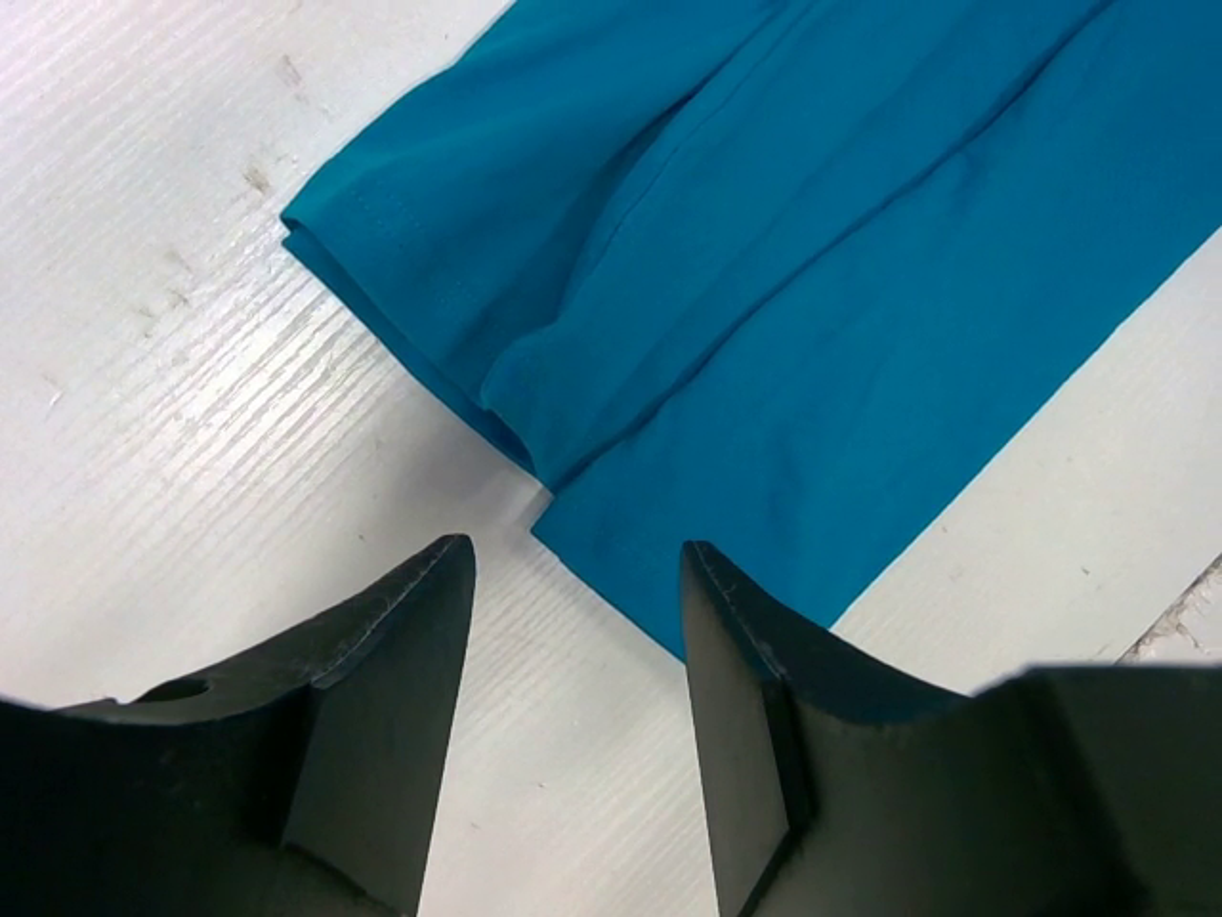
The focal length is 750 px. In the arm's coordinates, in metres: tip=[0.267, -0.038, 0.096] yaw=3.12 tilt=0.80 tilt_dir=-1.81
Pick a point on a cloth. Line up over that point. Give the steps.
Cloth: pixel (749, 266)
Where the gripper would land: (528, 498)
Offset right in the picture ≈ 0.066 m
Offset up in the picture ≈ 0.071 m
Picture right, in the arm's axes = (cos(yaw), sin(yaw)) = (cos(3.12), sin(3.12)) = (-1.000, 0.022)
Picture up, in the arm's axes = (-sin(yaw), cos(yaw)) = (-0.022, -1.000)
Move = offset right · picture right + offset up · picture up = 0.066 · (-1.000, 0.022) + 0.071 · (-0.022, -1.000) = (-0.068, -0.070) m
New position = tip + move = (0.267, -0.038) + (-0.068, -0.070) = (0.199, -0.108) m
Length of the move = √((-0.068)² + (-0.070)²) = 0.098 m
Lined up before moving (within 0.02 m)? 0.098 ≥ 0.02, so no
